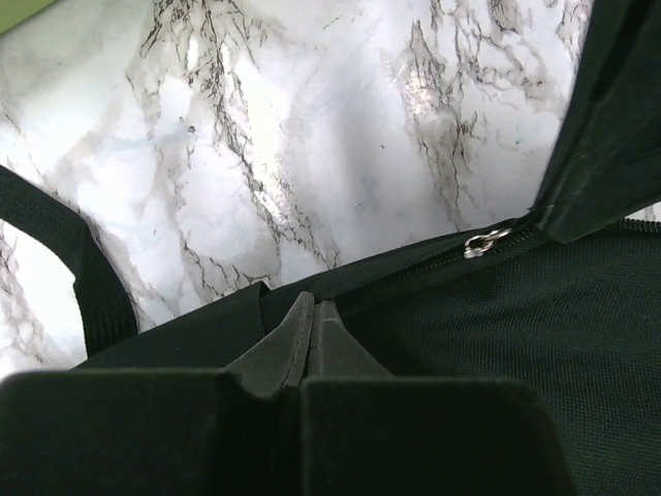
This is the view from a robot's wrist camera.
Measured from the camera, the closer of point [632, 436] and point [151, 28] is point [632, 436].
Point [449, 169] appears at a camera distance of 23.4 centimeters.
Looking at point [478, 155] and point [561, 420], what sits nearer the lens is point [561, 420].
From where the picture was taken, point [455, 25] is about 23.2 centimeters away.
